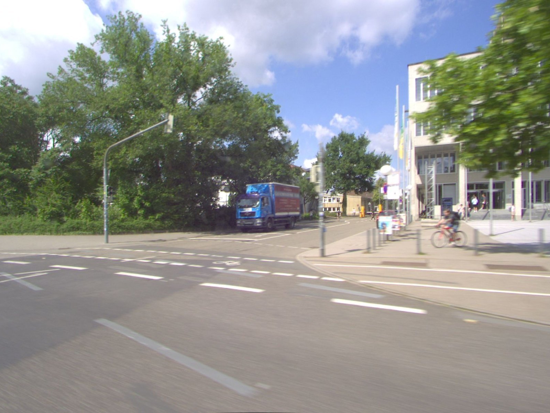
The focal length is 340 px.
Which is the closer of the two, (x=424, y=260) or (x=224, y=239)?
(x=424, y=260)

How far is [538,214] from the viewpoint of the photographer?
39.6m

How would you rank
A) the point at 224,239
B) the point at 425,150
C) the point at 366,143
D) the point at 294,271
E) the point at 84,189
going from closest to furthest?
the point at 294,271 < the point at 224,239 < the point at 84,189 < the point at 425,150 < the point at 366,143

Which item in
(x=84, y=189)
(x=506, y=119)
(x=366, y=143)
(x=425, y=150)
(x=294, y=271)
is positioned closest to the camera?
(x=294, y=271)

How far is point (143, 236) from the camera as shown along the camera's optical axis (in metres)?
22.4

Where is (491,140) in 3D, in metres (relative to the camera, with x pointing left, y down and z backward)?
(-6.18, -1.82, -10.07)

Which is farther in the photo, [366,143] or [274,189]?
[366,143]

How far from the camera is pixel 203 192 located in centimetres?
2972

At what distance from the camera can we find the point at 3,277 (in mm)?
7764

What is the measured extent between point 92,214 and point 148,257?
52.3 feet

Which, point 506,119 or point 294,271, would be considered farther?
point 506,119

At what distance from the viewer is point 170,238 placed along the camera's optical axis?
21.4 meters

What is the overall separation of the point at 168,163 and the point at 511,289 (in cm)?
2501

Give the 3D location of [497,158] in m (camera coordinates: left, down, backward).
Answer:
(-7.59, -1.56, -12.04)

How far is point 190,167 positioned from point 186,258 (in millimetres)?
18299

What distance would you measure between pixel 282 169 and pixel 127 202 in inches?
759

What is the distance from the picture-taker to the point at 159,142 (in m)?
23.6

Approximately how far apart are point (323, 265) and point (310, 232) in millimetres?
15233

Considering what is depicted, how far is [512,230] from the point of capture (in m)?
26.8

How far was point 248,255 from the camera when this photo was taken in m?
12.4

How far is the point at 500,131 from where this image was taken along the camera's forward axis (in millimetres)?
10060

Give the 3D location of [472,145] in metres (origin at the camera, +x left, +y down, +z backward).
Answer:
(-6.12, -1.82, -10.87)

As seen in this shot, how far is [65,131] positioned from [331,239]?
2108 cm
